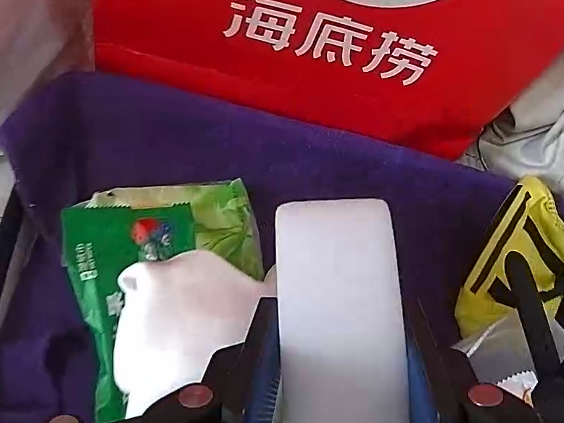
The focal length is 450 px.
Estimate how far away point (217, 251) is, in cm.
18.7
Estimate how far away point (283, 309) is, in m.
0.099
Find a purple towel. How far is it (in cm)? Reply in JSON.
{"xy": [89, 135], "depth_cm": 19.2}
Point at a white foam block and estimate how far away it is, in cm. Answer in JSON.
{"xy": [338, 292], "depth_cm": 9.9}
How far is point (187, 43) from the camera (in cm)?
19.1
